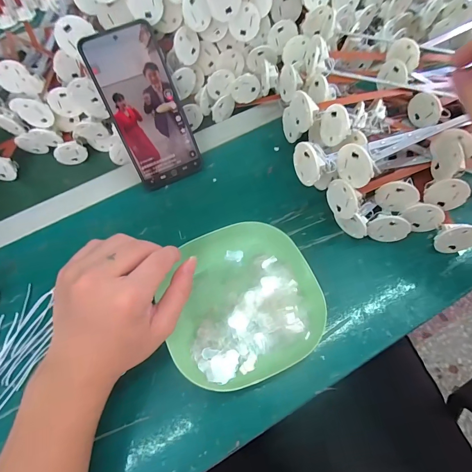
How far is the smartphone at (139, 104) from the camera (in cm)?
35.3
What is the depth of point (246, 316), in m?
0.29
